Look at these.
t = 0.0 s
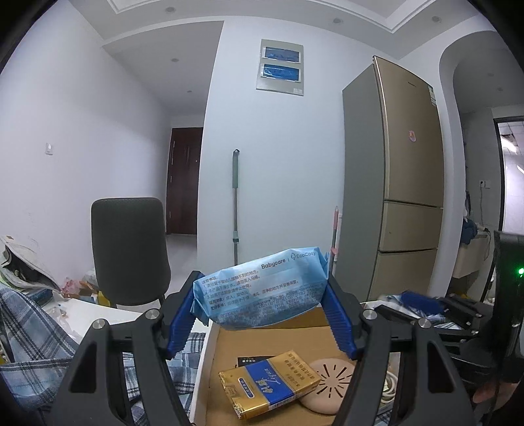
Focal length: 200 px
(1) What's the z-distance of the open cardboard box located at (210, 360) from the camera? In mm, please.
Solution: 187 mm
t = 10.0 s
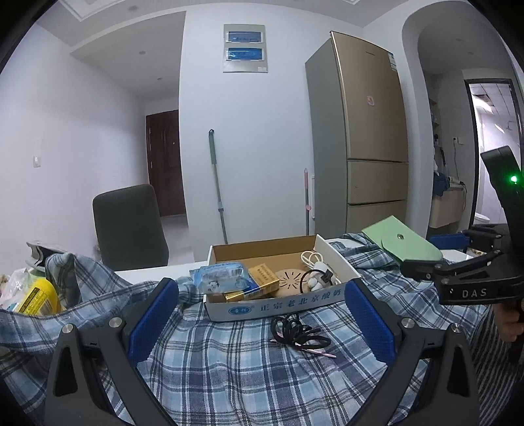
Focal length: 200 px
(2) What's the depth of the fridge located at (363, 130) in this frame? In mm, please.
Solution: 919 mm
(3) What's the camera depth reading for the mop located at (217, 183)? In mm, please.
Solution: 1338 mm
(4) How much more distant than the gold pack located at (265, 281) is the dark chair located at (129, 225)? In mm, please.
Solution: 552 mm
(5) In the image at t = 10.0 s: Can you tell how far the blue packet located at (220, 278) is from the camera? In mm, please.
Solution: 271 mm
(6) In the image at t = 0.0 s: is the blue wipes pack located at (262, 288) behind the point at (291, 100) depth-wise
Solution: No
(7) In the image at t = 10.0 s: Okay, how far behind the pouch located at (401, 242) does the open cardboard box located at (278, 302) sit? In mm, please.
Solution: 75 mm
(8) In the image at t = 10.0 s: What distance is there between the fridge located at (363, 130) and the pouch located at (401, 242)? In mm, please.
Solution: 978 mm
